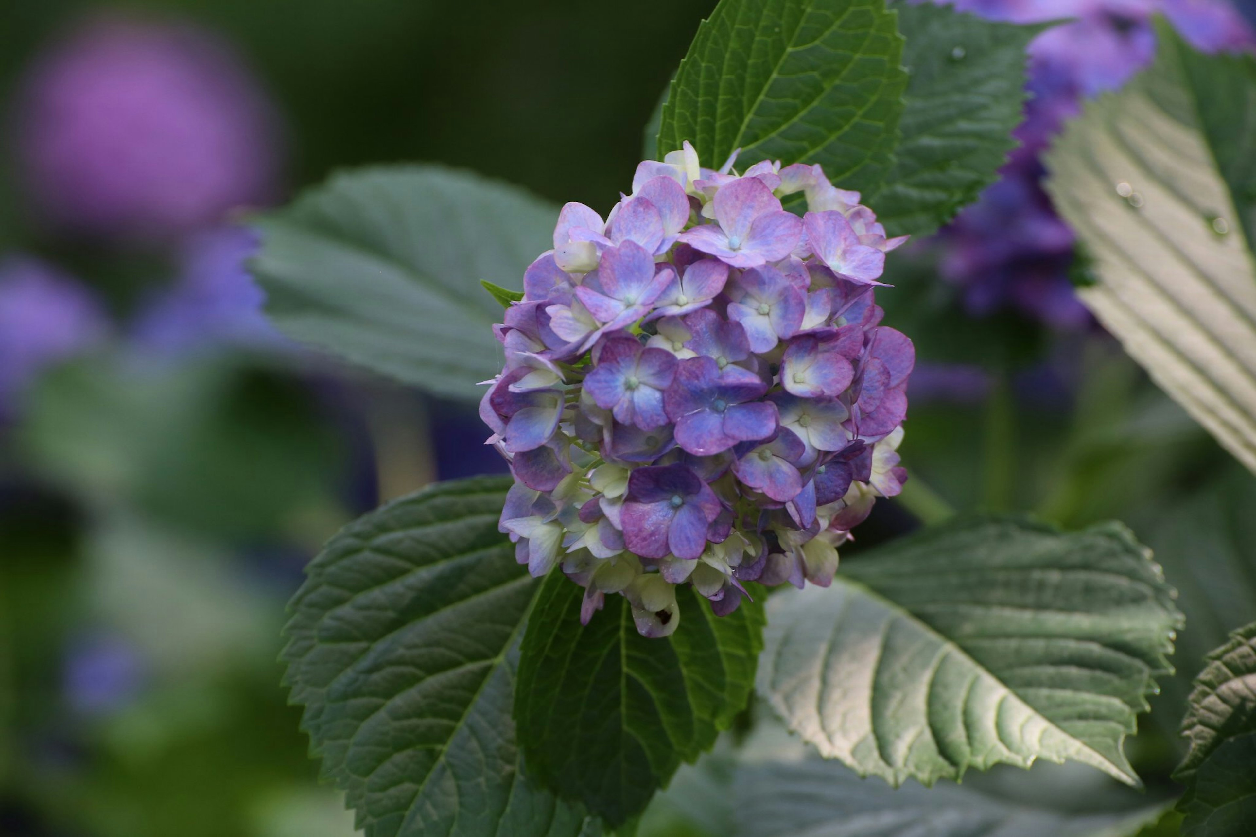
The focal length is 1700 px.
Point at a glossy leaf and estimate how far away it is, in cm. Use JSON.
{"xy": [973, 651], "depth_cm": 46.5}
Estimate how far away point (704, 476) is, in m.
0.398
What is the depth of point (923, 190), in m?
0.482
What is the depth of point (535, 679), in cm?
43.5
